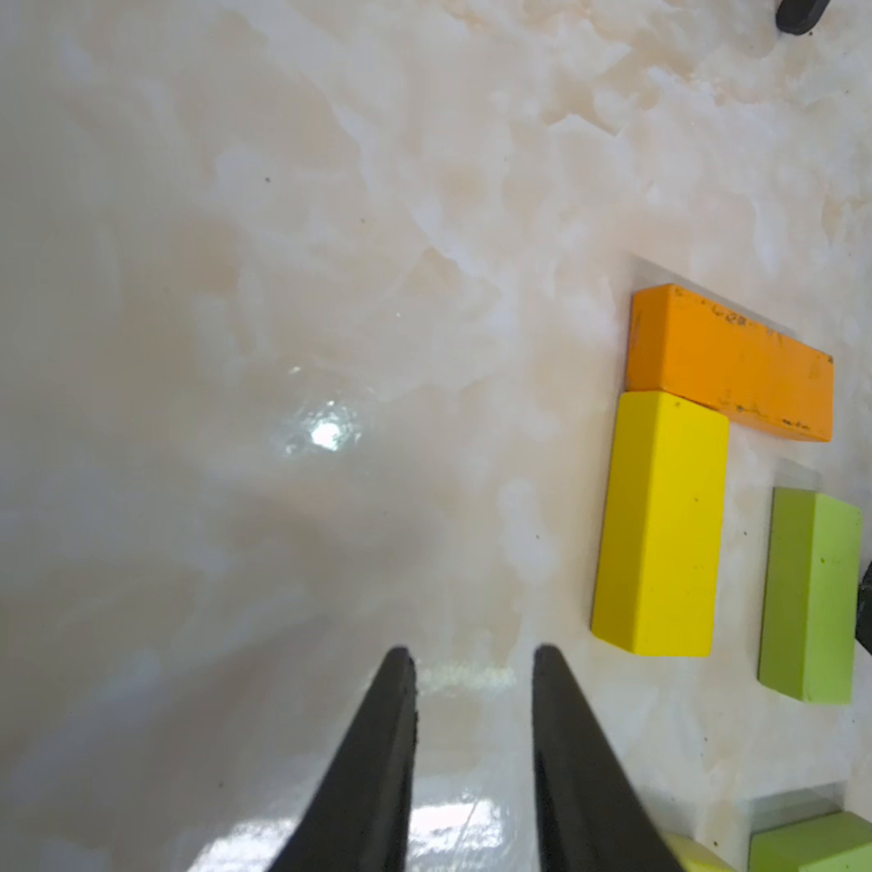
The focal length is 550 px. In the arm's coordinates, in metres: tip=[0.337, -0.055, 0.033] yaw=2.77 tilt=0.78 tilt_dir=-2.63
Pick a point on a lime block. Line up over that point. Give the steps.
Lime block: at (808, 597)
Spot straight below the gripper: (415, 638)
Gap right in the picture ≈ 0.130 m
Gap up in the picture ≈ -0.008 m (measured in the arm's xy plane; from this camera angle, the point appears above the landing spot)
Picture right, in the arm's axes = (cos(yaw), sin(yaw)) = (cos(2.77), sin(2.77)) = (-0.932, 0.363)
Picture up, in the arm's axes = (-sin(yaw), cos(yaw)) = (-0.363, -0.932)
Move = gap right × picture right + gap up × picture up = 0.130 × (-0.932, 0.363) + (-0.008) × (-0.363, -0.932) = (-0.118, 0.055) m
Target = tip + move = (0.337, -0.055) + (-0.118, 0.055) = (0.219, 0.000) m
Length of the move = √((-0.118)² + 0.055²) = 0.130 m
Already lined up (within 0.02 m)? 0.130 ≥ 0.02, so no
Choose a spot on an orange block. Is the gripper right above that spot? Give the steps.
Orange block: at (730, 358)
Spot straight below the gripper: (415, 638)
Gap right in the picture ≈ 0.093 m
Gap up in the picture ≈ 0.060 m
Picture right, in the arm's axes = (cos(yaw), sin(yaw)) = (cos(2.77), sin(2.77)) = (-0.932, 0.363)
Picture up, in the arm's axes = (-sin(yaw), cos(yaw)) = (-0.363, -0.932)
Move = gap right × picture right + gap up × picture up = 0.093 × (-0.932, 0.363) + 0.060 × (-0.363, -0.932) = (-0.108, -0.022) m
Target = tip + move = (0.337, -0.055) + (-0.108, -0.022) = (0.229, -0.077) m
Length of the move = √((-0.108)² + (-0.022)²) = 0.110 m
Lined up (within 0.02 m)? 0.110 ≥ 0.02, so no
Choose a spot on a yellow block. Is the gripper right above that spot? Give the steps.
Yellow block: at (660, 526)
Spot straight below the gripper: (415, 638)
Gap right in the picture ≈ 0.059 m
Gap up in the picture ≈ 0.019 m
Picture right, in the arm's axes = (cos(yaw), sin(yaw)) = (cos(2.77), sin(2.77)) = (-0.932, 0.363)
Picture up, in the arm's axes = (-sin(yaw), cos(yaw)) = (-0.363, -0.932)
Move = gap right × picture right + gap up × picture up = 0.059 × (-0.932, 0.363) + 0.019 × (-0.363, -0.932) = (-0.062, 0.004) m
Target = tip + move = (0.337, -0.055) + (-0.062, 0.004) = (0.275, -0.051) m
Length of the move = √((-0.062)² + 0.004²) = 0.062 m
Lined up (within 0.02 m)? 0.062 ≥ 0.02, so no
